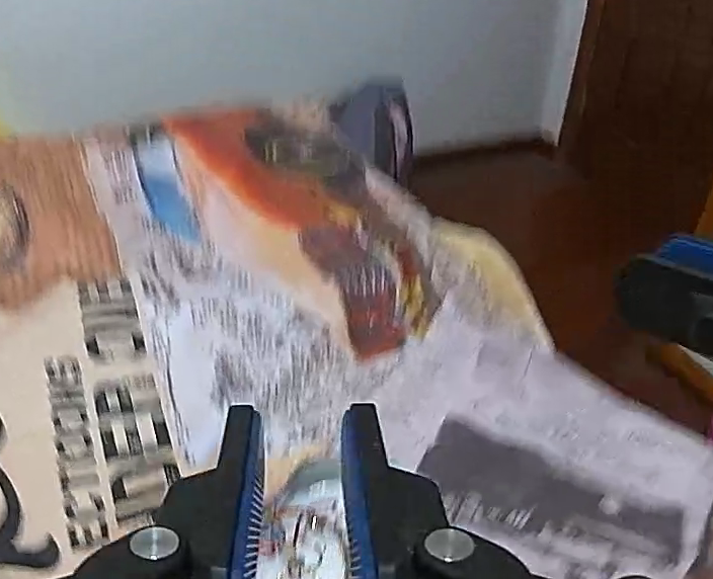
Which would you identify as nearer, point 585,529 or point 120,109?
point 585,529

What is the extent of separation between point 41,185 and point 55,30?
0.758 m

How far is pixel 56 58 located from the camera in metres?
1.219

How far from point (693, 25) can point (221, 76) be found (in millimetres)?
1431

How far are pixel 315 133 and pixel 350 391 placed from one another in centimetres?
49.6

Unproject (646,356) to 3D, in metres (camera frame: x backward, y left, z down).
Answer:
(-1.415, -0.717, 0.168)

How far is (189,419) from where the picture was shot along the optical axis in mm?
368

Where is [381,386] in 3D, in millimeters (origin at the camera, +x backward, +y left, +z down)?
(-431, -18, 67)

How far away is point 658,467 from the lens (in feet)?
1.206

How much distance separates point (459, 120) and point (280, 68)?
73.0 centimetres

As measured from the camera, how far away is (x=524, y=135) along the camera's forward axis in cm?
228.2

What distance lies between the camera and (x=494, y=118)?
84.44 inches

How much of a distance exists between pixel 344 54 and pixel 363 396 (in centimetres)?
142.8

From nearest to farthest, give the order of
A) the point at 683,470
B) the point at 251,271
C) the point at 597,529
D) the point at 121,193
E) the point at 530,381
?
the point at 597,529, the point at 683,470, the point at 530,381, the point at 251,271, the point at 121,193

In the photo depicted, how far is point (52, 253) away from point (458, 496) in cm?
43.7

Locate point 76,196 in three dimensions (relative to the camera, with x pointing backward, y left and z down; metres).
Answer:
(-0.668, 0.324, -0.107)

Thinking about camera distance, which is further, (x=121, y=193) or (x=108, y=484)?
(x=121, y=193)

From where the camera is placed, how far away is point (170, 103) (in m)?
1.448

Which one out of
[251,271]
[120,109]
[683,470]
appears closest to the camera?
[683,470]

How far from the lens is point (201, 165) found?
74.3 centimetres

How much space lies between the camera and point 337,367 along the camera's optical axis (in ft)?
1.488

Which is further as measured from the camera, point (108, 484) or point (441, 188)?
point (441, 188)

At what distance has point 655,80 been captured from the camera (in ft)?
5.894
